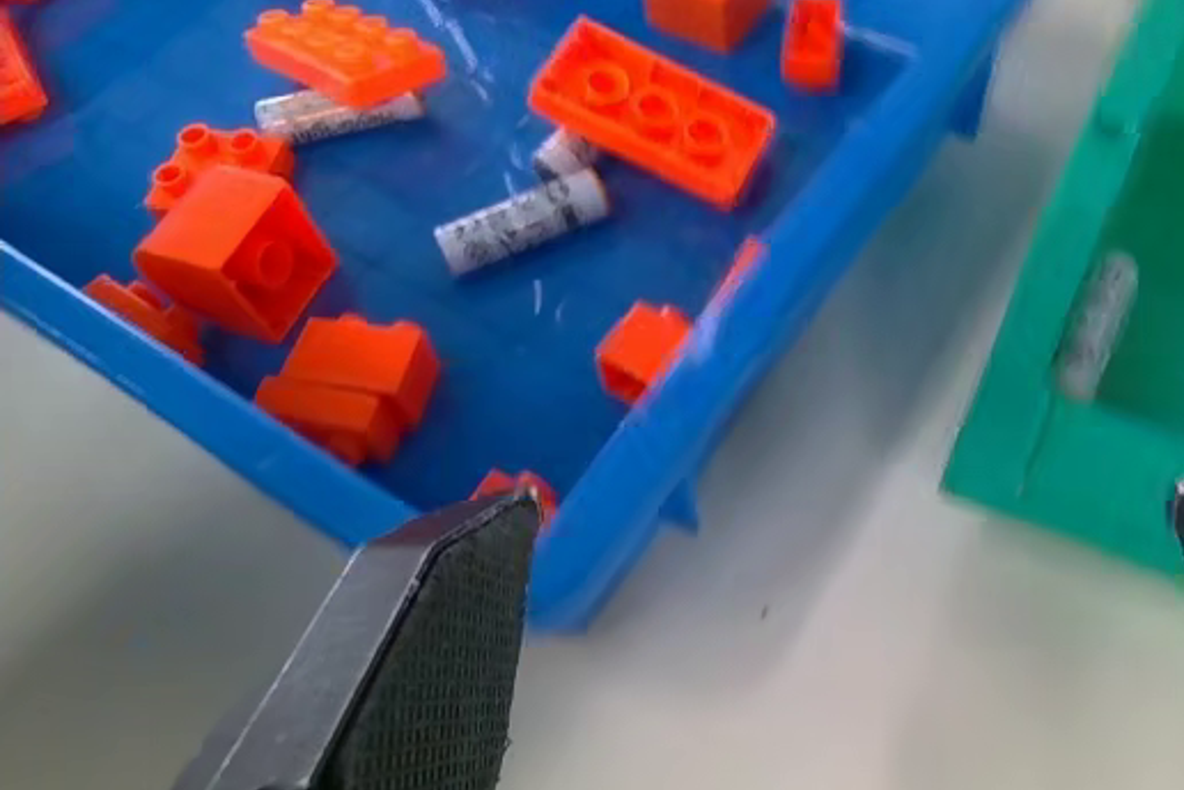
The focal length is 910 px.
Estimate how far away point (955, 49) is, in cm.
21.0
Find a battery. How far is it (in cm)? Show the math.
Location: (496, 233)
Edges: (444, 254), (604, 189)
Size in pixels = sqrt((604 - 444)^2 + (254 - 189)^2) = 173 px
Physical size ≈ 4.7 cm
Depth = focal length * physical size / size in pixels = 910 * 4.7 / 173 = 24.7 cm
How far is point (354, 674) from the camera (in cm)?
6.3
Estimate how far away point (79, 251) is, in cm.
25.4
